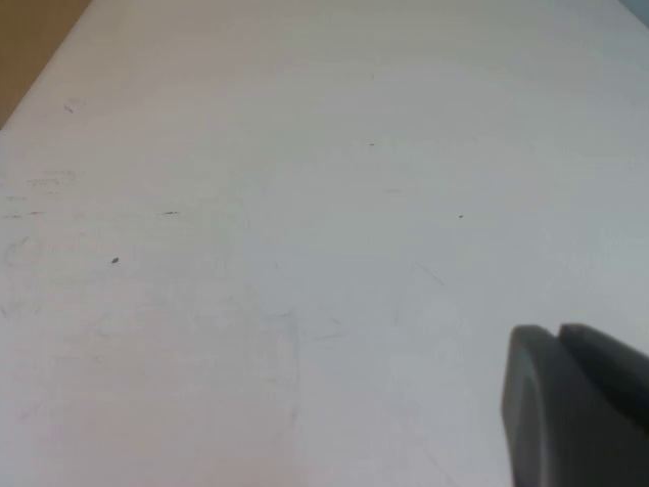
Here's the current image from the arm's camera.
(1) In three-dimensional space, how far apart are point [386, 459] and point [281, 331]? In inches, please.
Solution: Around 3.2 inches, point to point.
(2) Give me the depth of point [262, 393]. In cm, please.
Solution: 27.1 centimetres from the camera.
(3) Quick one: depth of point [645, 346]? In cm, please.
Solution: That's 29.2 centimetres.
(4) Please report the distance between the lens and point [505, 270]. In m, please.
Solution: Maybe 0.330 metres.
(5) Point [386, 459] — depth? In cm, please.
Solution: Roughly 24.7 centimetres.
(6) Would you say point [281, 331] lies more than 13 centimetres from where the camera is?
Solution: Yep
